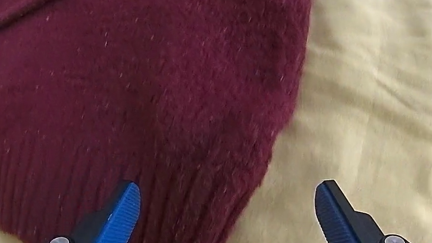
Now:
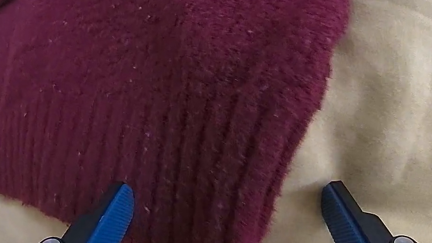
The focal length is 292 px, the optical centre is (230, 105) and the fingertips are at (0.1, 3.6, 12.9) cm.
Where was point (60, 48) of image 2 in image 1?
[45, 96]
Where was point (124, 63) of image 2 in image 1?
[104, 124]
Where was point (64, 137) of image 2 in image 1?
[46, 180]
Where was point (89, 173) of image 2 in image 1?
[68, 215]
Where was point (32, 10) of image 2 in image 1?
[20, 50]
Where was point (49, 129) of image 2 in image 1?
[32, 170]
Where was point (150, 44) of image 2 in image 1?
[128, 111]
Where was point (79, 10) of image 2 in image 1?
[65, 63]
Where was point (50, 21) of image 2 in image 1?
[37, 68]
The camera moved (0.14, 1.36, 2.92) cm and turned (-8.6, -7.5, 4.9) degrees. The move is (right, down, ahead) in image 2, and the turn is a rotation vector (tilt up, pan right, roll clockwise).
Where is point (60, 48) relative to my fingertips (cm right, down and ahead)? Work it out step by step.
Same point in image 1: (45, 96)
Lens distortion: too large to triangulate
Depth by eye ≈ 16.7 cm
Right of the camera ≈ -11.3 cm
Down from the camera ≈ -3.8 cm
From the fingertips = (right, down, depth) - fingertips = (-11.3, -3.8, 16.7) - (0.1, 3.6, 12.9) = (-11.4, -7.4, 3.8) cm
Between the fingers? no
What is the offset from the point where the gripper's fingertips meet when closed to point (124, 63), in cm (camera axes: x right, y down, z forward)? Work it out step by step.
Same point in image 1: (104, 124)
Lens distortion: too large to triangulate
Depth by eye ≈ 14.3 cm
Right of the camera ≈ -5.4 cm
Down from the camera ≈ -2.2 cm
From the fingertips = (right, down, depth) - fingertips = (-5.4, -2.2, 14.3) - (0.1, 3.6, 12.9) = (-5.5, -5.8, 1.4) cm
Between the fingers? no
